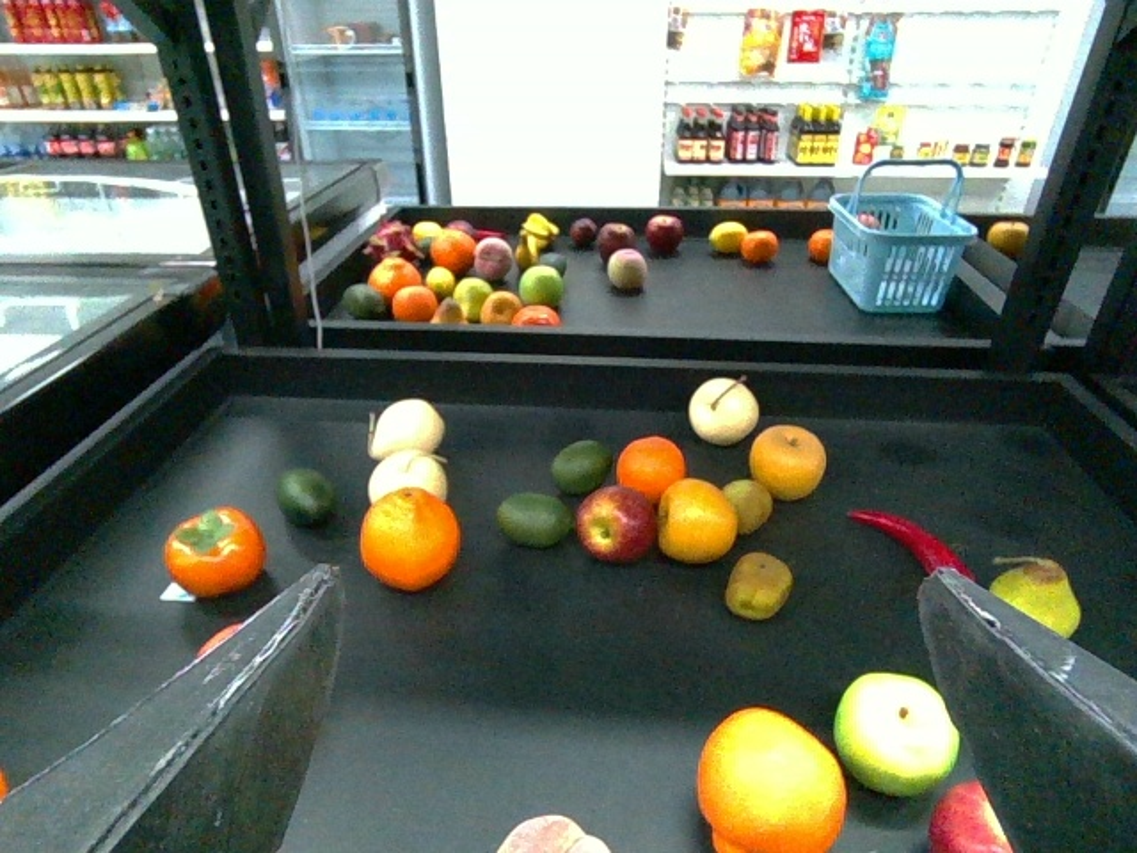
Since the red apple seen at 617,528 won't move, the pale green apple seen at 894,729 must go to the left in the image to meet it.
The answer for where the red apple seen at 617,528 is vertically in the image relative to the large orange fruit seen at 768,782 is up.
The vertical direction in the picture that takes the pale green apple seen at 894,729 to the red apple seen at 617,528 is up.
